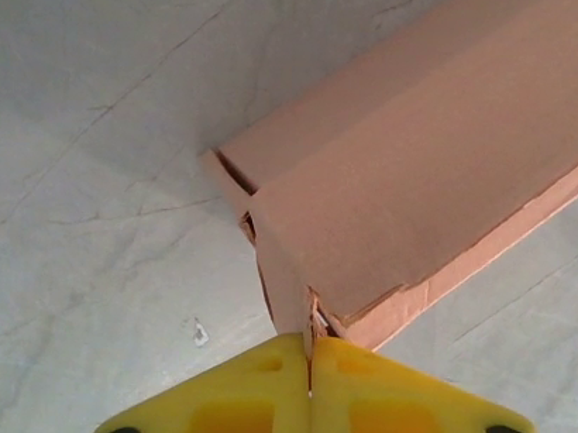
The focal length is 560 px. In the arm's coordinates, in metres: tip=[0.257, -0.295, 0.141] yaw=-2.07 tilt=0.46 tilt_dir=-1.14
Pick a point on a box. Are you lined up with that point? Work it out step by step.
Box: pixel (385, 185)
Spot straight below the gripper: (217, 223)
Error right in the picture ≈ 0.015 m
Error up in the picture ≈ 0.030 m
Picture right, in the arm's axes = (cos(yaw), sin(yaw)) = (cos(-2.07), sin(-2.07)) = (-0.479, -0.878)
Picture up, in the arm's axes = (-sin(yaw), cos(yaw)) = (0.878, -0.479)
Move = error right × picture right + error up × picture up = 0.015 × (-0.479, -0.878) + 0.030 × (0.878, -0.479) = (0.019, -0.028) m
Goal = tip + move = (0.257, -0.295) + (0.019, -0.028) = (0.276, -0.323) m
Distance to move = √(0.019² + (-0.028)²) = 0.034 m
Lined up (within 0.02 m)? 0.034 ≥ 0.02, so no
